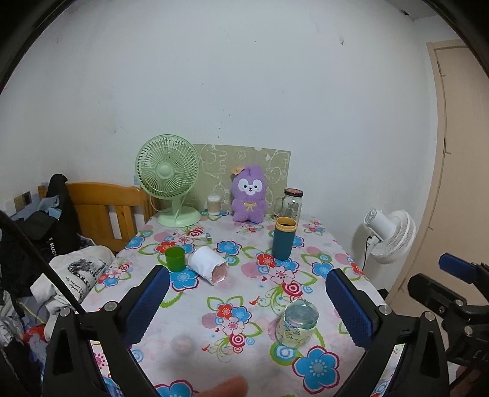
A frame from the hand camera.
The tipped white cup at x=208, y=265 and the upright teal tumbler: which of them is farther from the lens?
the upright teal tumbler
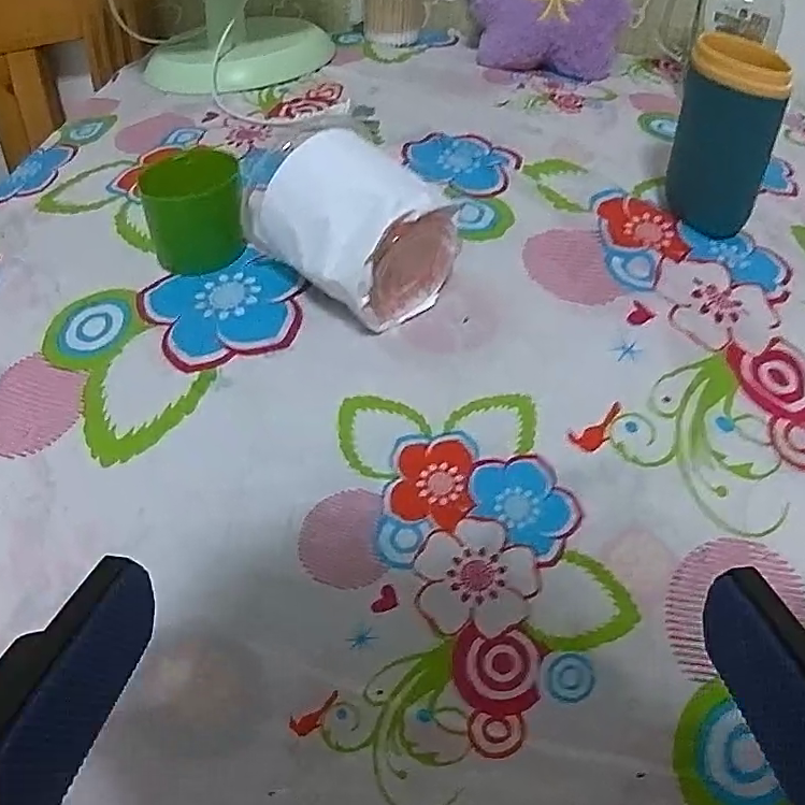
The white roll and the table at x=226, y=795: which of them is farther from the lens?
the white roll
